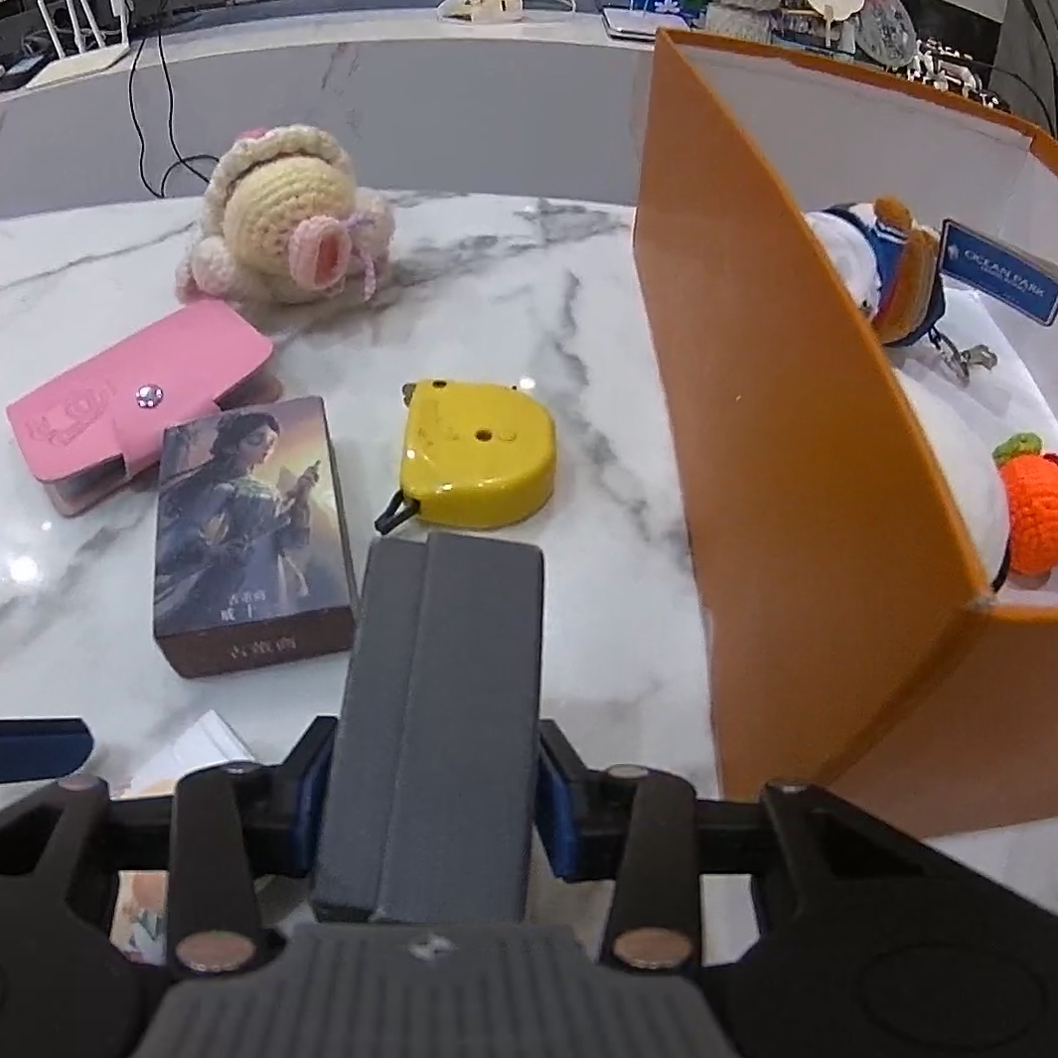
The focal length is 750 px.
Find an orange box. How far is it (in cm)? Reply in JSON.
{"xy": [871, 668], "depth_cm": 10.7}
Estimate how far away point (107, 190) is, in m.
1.202
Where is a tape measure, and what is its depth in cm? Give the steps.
Position in the image: (479, 443)
Edges: (402, 456), (555, 469)
Size in pixels = √((555 - 402)² + (469 - 456)²) = 154 px
Physical size ≈ 4.8 cm
Depth = focal length · physical size / size in pixels = 750 · 4.8 / 154 = 23.4 cm
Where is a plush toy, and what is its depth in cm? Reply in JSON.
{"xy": [286, 224], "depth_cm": 26.2}
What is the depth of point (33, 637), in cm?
22.1
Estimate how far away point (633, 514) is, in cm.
24.1
